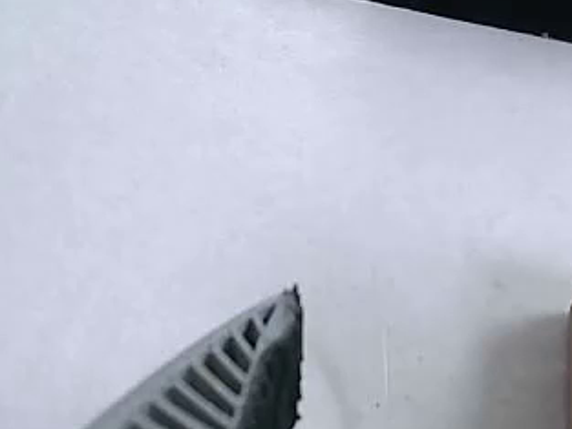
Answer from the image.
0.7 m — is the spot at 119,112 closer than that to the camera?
Yes.
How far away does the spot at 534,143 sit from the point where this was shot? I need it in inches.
18.5 in.
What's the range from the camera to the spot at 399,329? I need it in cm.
36.8 cm.
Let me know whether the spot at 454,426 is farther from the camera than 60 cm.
No.
